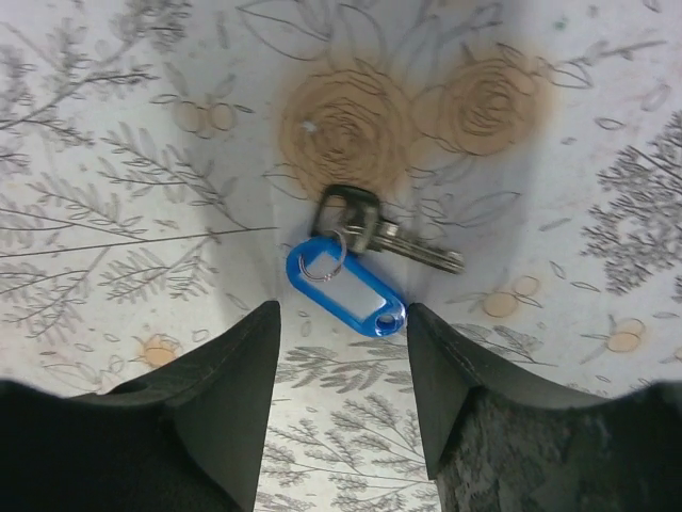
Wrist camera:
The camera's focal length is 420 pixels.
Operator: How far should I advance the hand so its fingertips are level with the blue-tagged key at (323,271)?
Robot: 0.9 cm
